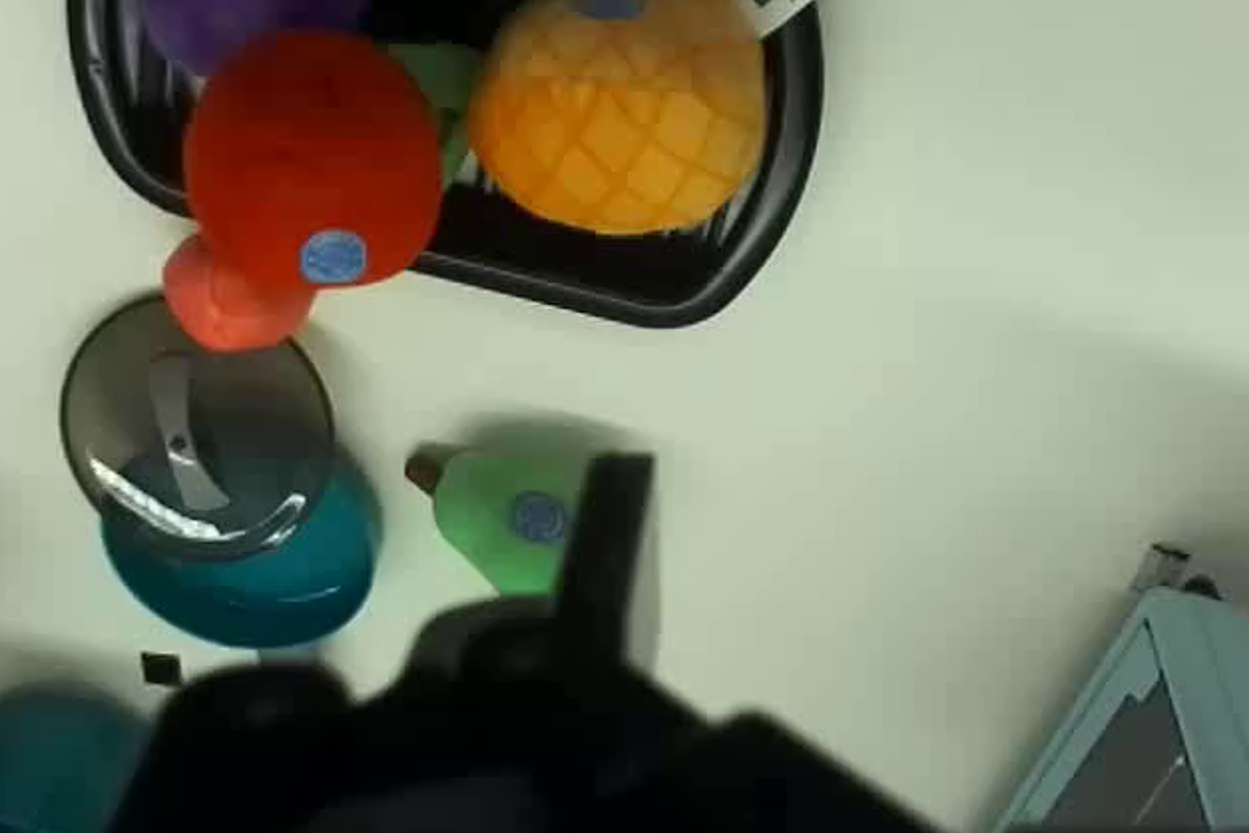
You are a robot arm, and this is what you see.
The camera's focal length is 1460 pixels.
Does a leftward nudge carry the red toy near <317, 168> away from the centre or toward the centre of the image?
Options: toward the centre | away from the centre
away from the centre
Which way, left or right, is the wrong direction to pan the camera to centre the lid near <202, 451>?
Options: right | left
right
